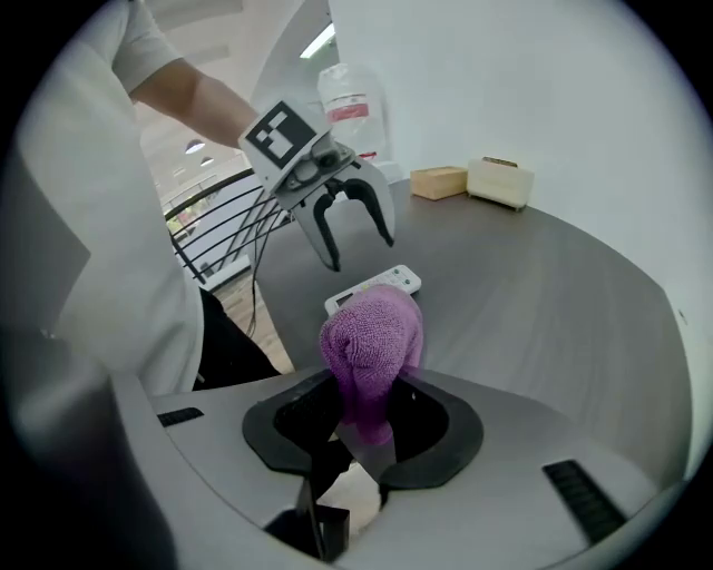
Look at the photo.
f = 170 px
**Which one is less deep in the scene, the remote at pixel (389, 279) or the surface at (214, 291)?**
The remote at pixel (389, 279).

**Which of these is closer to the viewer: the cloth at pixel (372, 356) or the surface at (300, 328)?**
The cloth at pixel (372, 356).

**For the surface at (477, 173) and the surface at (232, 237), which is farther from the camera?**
The surface at (232, 237).

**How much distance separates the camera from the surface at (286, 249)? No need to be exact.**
40 cm.

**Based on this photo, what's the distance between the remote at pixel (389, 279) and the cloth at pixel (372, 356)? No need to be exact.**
18 cm.

